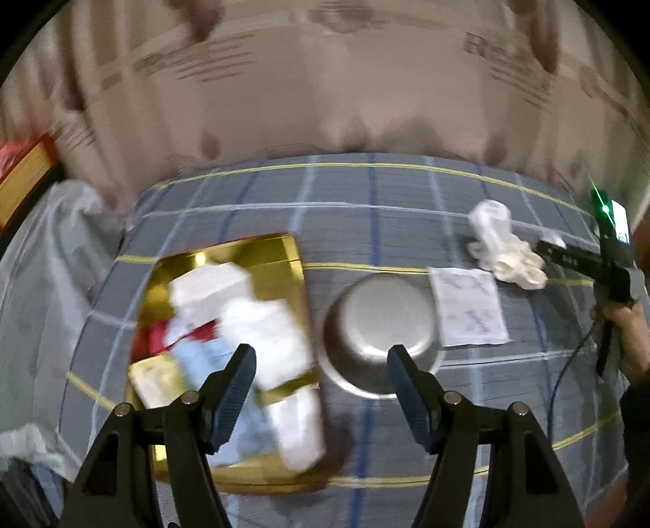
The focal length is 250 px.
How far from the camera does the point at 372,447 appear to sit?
169mm

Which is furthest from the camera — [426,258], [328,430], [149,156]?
[149,156]

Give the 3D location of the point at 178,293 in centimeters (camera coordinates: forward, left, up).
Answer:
(21.3, 13.7, -1.4)

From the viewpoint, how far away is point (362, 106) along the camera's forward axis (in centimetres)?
33.9

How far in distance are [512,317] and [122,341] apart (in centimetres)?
47.8

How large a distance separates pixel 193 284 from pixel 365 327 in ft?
0.552

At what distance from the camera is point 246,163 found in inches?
17.47

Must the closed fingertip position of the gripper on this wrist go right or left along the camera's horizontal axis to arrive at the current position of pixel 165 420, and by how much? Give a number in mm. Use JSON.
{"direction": "left", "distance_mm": 49}

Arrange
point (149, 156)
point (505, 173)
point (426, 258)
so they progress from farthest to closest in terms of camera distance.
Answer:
point (149, 156), point (505, 173), point (426, 258)

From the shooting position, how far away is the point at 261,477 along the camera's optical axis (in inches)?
6.19

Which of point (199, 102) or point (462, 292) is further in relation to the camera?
point (199, 102)

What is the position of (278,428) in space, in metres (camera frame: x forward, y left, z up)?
(0.172, 0.034, -0.119)

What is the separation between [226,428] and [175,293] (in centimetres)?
18.7

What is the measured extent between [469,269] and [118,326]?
0.464 meters

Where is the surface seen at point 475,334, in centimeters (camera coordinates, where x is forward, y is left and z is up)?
(20.5, -15.1, -5.4)

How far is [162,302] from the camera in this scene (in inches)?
9.83

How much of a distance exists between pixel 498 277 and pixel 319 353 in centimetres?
22.4

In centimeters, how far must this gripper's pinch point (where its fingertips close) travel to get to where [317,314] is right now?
11.9

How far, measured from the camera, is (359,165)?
0.394m

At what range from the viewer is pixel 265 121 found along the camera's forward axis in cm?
37.4

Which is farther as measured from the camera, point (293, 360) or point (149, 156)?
point (149, 156)

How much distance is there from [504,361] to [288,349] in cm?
21.6

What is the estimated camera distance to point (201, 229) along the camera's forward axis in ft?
1.127

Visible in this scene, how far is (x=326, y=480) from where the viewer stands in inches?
6.04

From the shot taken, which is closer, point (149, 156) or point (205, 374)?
point (205, 374)

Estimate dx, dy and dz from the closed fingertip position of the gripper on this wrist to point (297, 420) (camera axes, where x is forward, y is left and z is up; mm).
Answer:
(40, 18, -74)

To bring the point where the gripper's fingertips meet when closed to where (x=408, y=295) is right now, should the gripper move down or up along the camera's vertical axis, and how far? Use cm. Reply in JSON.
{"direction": "up", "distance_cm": 2.1}
